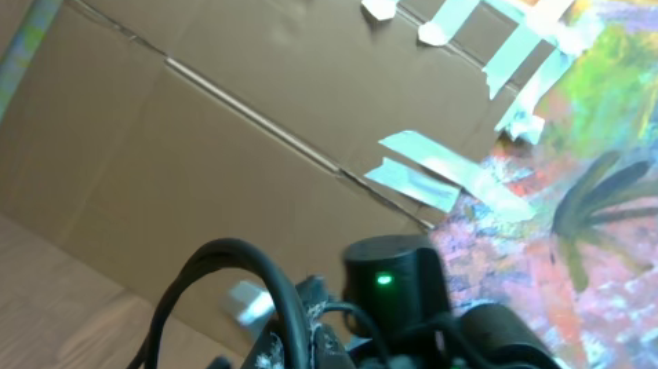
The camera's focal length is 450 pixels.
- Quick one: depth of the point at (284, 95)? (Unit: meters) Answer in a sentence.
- Its depth is about 0.821 m.
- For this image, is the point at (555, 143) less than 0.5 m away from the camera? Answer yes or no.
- No.
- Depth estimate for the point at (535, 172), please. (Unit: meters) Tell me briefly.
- Maybe 0.884 m.
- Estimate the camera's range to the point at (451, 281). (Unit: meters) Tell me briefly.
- About 0.923 m.
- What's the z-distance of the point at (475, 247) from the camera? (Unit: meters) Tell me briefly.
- Approximately 0.910 m.
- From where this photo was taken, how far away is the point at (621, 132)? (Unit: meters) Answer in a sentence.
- It's about 0.873 m away.
